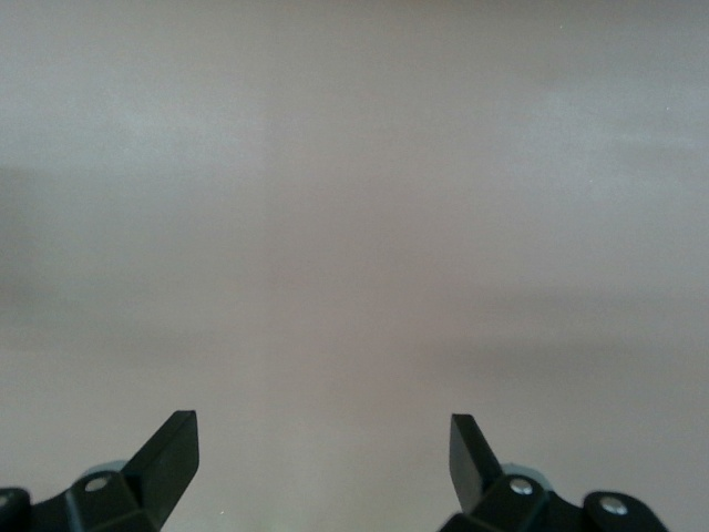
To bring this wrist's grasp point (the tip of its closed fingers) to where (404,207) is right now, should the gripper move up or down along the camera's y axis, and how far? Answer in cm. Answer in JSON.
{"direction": "up", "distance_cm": 13.8}

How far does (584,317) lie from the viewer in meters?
0.583

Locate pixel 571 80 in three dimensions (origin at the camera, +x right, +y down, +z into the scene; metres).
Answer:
(0.268, -0.235, 0.532)

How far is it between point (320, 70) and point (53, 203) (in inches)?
15.46

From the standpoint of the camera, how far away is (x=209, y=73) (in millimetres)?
534

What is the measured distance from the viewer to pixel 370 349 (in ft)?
1.946

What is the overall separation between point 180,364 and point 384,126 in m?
0.427

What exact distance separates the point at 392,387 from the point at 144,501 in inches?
20.06

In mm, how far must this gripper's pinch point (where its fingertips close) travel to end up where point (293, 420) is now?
483

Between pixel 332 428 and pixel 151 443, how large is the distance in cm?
52.1

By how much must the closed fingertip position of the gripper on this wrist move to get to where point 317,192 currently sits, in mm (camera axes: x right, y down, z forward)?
(-41, -158, 394)

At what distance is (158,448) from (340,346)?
18.62 inches

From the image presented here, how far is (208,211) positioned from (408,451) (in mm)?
438

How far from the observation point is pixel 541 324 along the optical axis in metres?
0.585

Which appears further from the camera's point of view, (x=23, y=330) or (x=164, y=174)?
(x=23, y=330)

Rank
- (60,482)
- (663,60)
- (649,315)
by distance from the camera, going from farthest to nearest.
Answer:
(60,482) > (649,315) > (663,60)

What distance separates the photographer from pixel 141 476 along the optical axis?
11.3 cm

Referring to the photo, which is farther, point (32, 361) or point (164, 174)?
point (32, 361)

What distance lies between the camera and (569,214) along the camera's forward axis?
56.0 centimetres

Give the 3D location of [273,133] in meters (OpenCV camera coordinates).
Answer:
(-0.107, -0.171, 0.546)

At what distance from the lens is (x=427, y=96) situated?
537 mm

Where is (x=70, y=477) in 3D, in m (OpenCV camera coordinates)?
(-0.426, 0.311, 0.631)

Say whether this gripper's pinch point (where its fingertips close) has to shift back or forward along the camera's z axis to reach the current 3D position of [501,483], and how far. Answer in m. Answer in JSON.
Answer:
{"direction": "back", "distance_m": 0.057}

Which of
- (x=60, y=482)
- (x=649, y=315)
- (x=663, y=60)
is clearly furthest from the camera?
(x=60, y=482)

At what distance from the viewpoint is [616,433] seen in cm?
61.1

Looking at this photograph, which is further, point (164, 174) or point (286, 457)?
point (286, 457)

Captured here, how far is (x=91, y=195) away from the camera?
0.561 m
